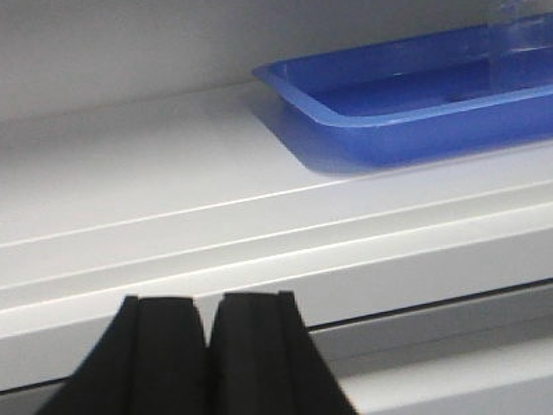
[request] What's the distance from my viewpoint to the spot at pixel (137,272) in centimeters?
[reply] 28.1
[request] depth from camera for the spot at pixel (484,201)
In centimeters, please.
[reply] 30.4
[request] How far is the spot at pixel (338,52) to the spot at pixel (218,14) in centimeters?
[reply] 14.9
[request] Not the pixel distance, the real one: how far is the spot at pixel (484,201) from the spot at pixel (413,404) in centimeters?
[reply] 9.4
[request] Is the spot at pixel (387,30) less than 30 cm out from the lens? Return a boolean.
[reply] False
